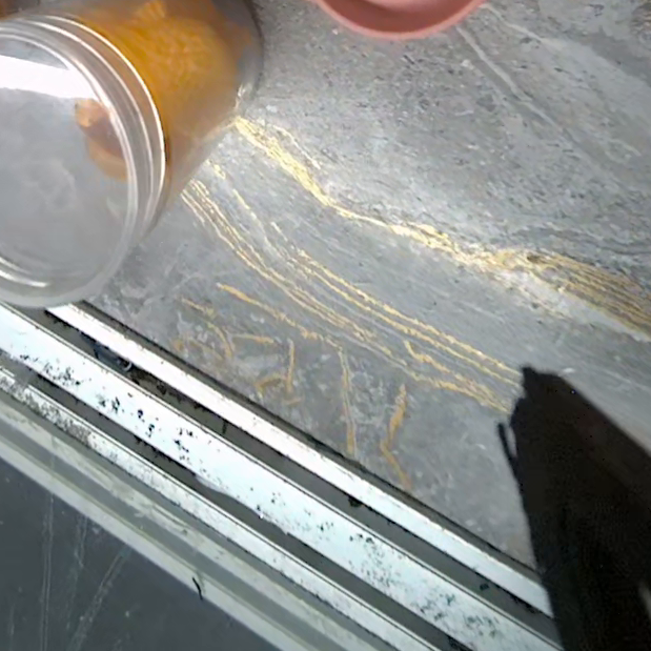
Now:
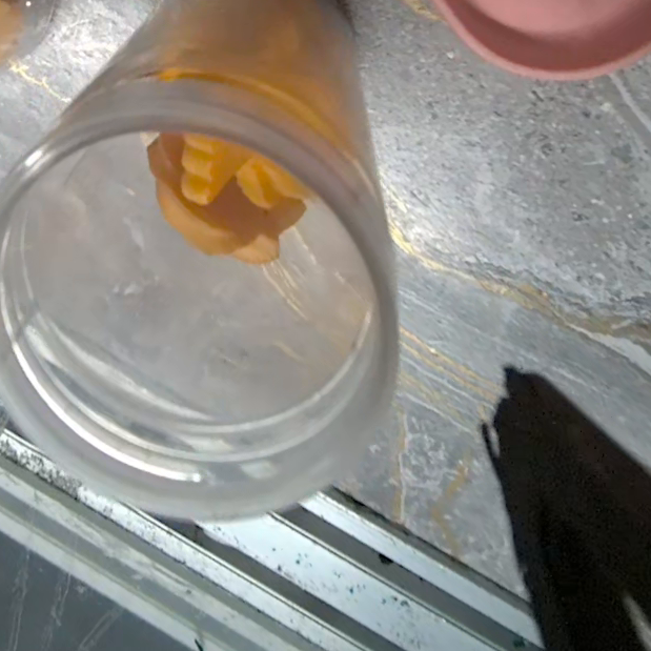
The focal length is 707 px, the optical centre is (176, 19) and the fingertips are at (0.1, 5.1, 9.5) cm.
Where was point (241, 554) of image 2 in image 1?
[225, 495]
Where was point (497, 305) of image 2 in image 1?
[406, 247]
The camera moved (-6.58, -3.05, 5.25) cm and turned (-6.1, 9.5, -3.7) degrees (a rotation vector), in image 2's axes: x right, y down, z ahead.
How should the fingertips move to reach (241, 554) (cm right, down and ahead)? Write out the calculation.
In image 1: (225, 495)
Lens distortion: small
Without the rotation = (225, 495) rotated by (6.1, -9.5, 3.7) degrees = (81, 393)
Disparity in y = 393 - 554 = -161 px
Pixels from centre = 393 - 19 = 374 px
Depth = (focal length * move down - pixels from centre * move ahead) / disparity = (707 * (-3.05) - 374 * 5.25) / (-161) = (-2156.35 - 1963.5) / (-161) = -4119.85 / (-161) = 25.6 cm
Right of the camera: about 2.4 cm
Down from the camera: about 18.1 cm
Offset = (right, down, depth) - fingertips = (2.4, 18.1, 25.6) - (0.1, 5.1, 9.5) = (2.3, 13.0, 16.1) cm
Would closing now pinch that exact spot? no
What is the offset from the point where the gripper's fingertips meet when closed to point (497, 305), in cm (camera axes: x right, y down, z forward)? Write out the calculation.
In image 1: (406, 247)
Lens distortion: small
Without the rotation = (406, 247) rotated by (6.1, -9.5, 3.7) degrees = (266, 169)
Disparity in x = 266 - 497 = -231 px
Pixels from centre = 266 - 176 = 90 px
Depth = (focal length * move right - pixels from centre * move ahead) / disparity = (707 * (-6.58) - 90 * 5.25) / (-231) = (-4652.06 - 472.5) / (-231) = -5124.56 / (-231) = 22.2 cm
Right of the camera: about 10.1 cm
Down from the camera: about 8.4 cm
Offset = (right, down, depth) - fingertips = (10.1, 8.4, 22.2) - (0.1, 5.1, 9.5) = (10.0, 3.3, 12.7) cm
Would closing now pinch that exact spot? no
